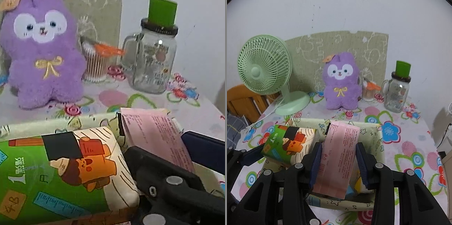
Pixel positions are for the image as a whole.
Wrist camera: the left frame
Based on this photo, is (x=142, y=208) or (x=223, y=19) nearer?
(x=142, y=208)

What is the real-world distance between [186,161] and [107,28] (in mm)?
419

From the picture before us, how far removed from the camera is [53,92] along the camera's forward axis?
0.37 m

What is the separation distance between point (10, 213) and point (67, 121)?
0.419ft

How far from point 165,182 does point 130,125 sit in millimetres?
68

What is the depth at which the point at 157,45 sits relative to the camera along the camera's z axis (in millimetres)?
404

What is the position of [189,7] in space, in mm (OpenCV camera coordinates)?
(219, -282, 533)

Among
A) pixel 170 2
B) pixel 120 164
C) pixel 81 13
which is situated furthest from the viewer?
pixel 81 13

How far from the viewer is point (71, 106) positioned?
1.289 ft

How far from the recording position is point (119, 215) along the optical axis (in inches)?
3.90

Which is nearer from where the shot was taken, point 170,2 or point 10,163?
point 10,163

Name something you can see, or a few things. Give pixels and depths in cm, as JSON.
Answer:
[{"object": "green cartoon tissue pack", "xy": [61, 177], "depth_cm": 10.1}, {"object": "green lid", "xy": [162, 12], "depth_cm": 37.4}, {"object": "purple plush toy", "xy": [44, 50], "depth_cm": 34.5}]

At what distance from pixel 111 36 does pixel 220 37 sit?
14.93 inches

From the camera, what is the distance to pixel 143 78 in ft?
1.45

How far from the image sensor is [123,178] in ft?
0.35

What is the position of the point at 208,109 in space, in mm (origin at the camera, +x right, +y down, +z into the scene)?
(210, -11, 453)

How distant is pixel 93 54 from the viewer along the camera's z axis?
1.410ft

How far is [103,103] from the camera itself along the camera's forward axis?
411 mm
